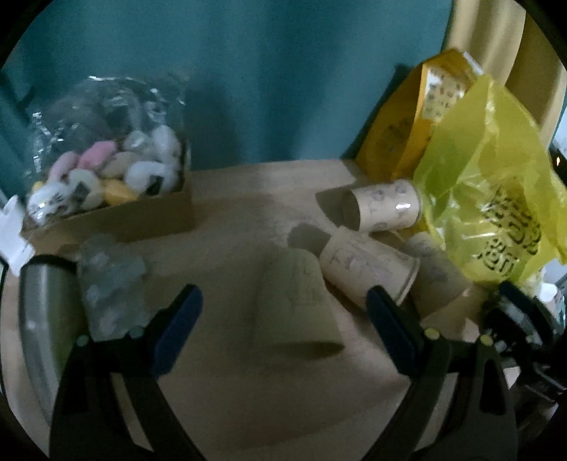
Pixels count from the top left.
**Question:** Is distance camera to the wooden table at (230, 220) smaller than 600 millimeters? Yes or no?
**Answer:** yes

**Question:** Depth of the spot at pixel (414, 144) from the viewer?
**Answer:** 242 millimeters

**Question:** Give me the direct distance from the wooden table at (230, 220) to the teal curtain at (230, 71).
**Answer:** 187 millimeters

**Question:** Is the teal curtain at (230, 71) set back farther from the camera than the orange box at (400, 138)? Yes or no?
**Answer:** no

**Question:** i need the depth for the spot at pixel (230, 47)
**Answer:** 183 millimeters

